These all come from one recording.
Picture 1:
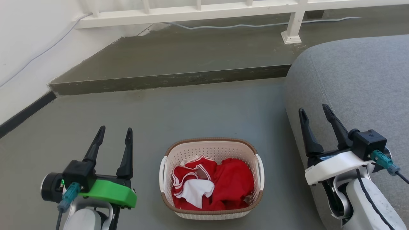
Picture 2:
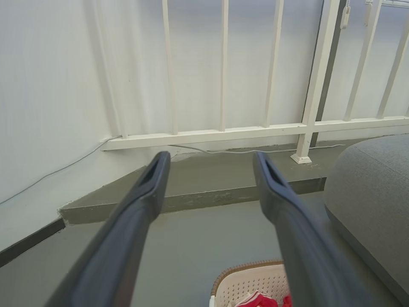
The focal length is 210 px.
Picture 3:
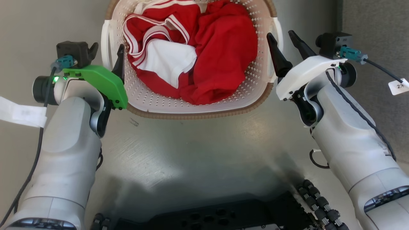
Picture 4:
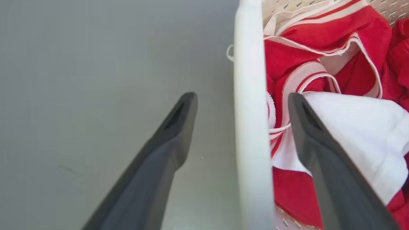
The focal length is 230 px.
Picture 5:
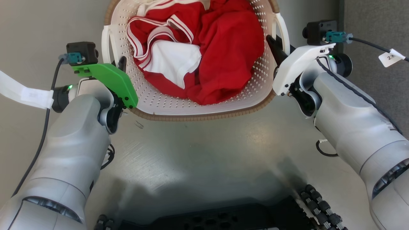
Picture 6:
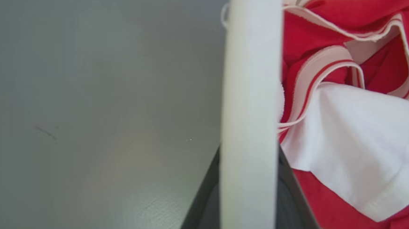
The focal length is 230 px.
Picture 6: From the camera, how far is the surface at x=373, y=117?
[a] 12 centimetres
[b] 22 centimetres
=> a
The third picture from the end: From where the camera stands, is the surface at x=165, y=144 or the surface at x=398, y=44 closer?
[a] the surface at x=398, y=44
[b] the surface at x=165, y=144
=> b
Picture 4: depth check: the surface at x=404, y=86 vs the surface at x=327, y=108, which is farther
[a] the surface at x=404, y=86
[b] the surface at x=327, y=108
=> a
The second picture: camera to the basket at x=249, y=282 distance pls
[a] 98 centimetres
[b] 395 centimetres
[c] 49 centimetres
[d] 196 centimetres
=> c
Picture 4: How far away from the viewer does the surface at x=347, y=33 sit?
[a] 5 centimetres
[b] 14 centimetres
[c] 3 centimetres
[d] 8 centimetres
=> b
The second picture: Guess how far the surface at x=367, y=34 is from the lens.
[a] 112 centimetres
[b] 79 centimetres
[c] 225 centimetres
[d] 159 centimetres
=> b
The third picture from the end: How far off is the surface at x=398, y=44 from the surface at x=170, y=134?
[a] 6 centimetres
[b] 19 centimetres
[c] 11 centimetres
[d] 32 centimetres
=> b
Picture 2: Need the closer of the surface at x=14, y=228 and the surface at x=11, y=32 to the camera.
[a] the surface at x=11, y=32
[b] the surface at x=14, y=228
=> a
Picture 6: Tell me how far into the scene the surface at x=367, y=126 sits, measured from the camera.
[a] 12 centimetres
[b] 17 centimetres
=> a
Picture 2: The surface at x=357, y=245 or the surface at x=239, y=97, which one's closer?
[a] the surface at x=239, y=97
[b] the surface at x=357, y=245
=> b
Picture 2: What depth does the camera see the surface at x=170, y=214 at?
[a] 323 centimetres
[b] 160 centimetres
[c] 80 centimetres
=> c
